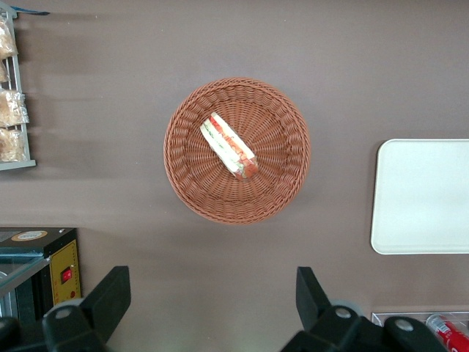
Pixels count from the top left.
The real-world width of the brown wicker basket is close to 0.29 m.
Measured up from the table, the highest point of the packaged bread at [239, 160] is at 0.13 m.
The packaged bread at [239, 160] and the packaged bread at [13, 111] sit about 0.48 m from each other.
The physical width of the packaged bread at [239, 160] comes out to 0.05 m.
